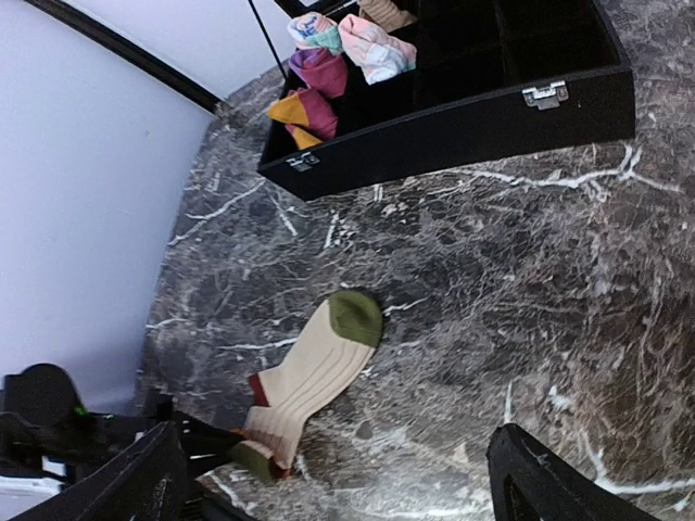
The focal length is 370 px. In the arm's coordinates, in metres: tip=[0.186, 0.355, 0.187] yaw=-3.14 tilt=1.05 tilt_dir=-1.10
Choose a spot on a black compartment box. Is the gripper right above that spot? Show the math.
Black compartment box: pixel (534, 84)
Where the gripper would land: (502, 424)
Gap right in the picture ~ 0.085 m
Gap up in the picture ~ 0.198 m
Picture right, in the arm's axes = (cos(yaw), sin(yaw)) = (cos(-3.14), sin(-3.14)) = (-1.000, -0.002)
Picture up, in the arm's axes = (-sin(yaw), cos(yaw)) = (0.002, -1.000)
Move = gap right * picture right + gap up * picture up = 0.085 * (-1.000, -0.002) + 0.198 * (0.002, -1.000) = (-0.085, -0.198) m
Goal = tip + move = (0.186, 0.355) + (-0.085, -0.198) = (0.101, 0.157) m
Distance to move = sqrt((-0.085)**2 + (-0.198)**2) = 0.215 m
Lined up (within 0.02 m)? 0.215 >= 0.02, so no
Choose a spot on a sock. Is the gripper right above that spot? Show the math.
Sock: pixel (339, 339)
Where the gripper would land: (502, 424)
Gap right in the picture ~ -0.137 m
Gap up in the picture ~ 0.085 m
Picture right, in the arm's axes = (cos(yaw), sin(yaw)) = (cos(-3.14), sin(-3.14)) = (-1.000, -0.002)
Picture up, in the arm's axes = (-sin(yaw), cos(yaw)) = (0.002, -1.000)
Move = gap right * picture right + gap up * picture up = -0.137 * (-1.000, -0.002) + 0.085 * (0.002, -1.000) = (0.137, -0.085) m
Goal = tip + move = (0.186, 0.355) + (0.137, -0.085) = (0.323, 0.270) m
Distance to move = sqrt(0.137**2 + (-0.085)**2) = 0.161 m
Lined up (within 0.02 m)? 0.161 >= 0.02, so no
